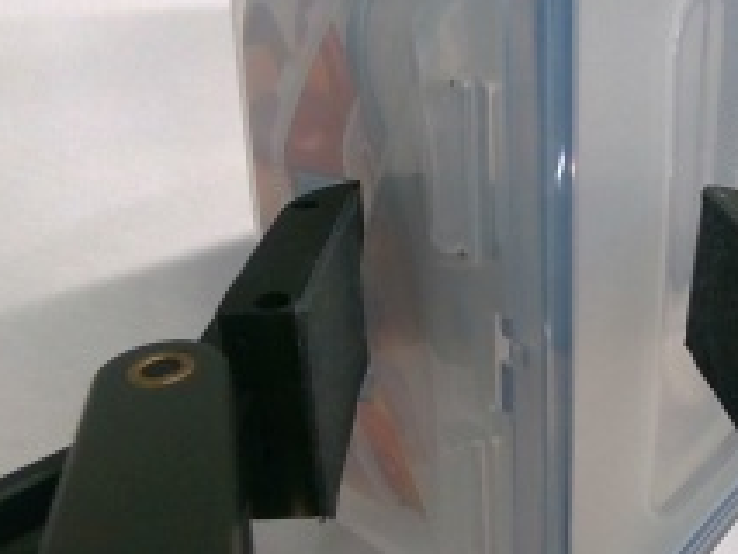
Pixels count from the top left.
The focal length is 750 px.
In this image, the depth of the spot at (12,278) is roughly 16 cm.
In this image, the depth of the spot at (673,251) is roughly 13 cm.
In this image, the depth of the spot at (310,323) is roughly 8 cm.
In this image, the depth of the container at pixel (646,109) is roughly 11 cm.
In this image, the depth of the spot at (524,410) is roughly 10 cm.
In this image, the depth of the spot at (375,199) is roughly 12 cm.
